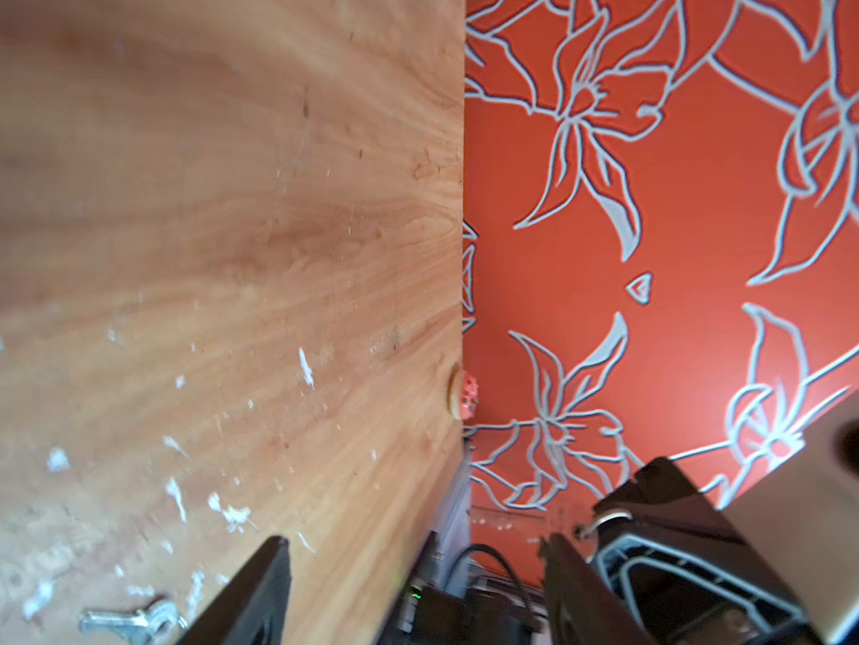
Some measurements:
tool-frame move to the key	Left 12.1 cm, down 9.6 cm and forward 4.0 cm
